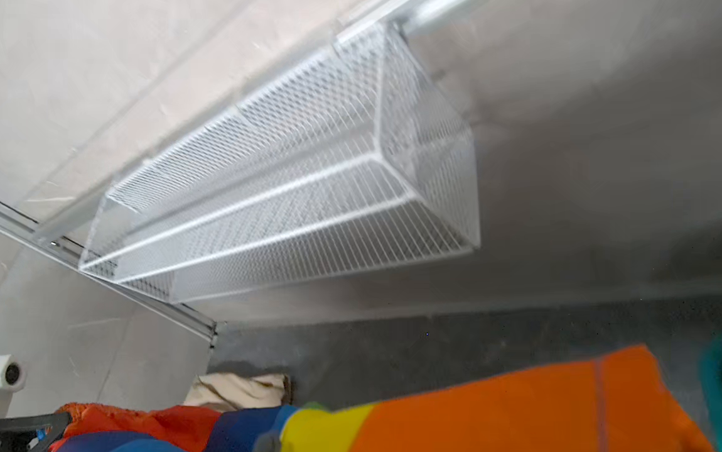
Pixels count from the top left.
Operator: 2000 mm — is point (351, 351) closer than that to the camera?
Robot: Yes
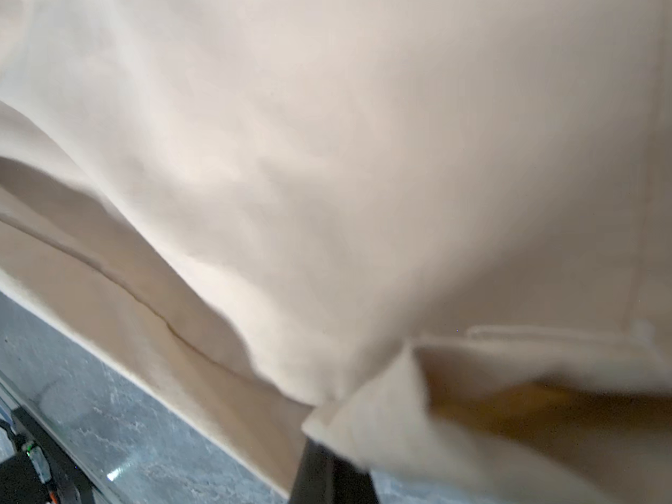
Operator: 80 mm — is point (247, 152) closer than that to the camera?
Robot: No
